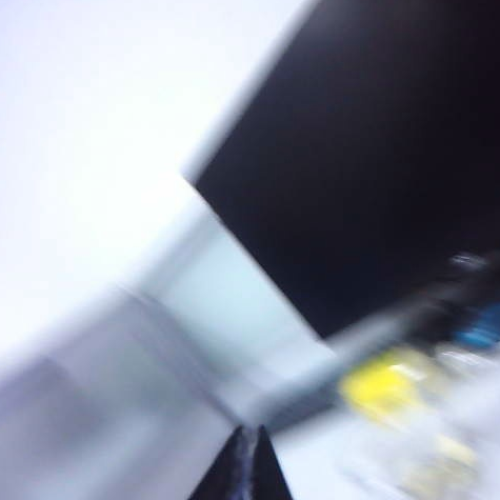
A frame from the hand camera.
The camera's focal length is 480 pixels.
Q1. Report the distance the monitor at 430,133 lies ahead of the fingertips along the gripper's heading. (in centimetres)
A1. The monitor at 430,133: 41.5 centimetres.

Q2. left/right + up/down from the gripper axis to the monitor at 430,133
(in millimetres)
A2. Move 133 millimetres right and 75 millimetres down.

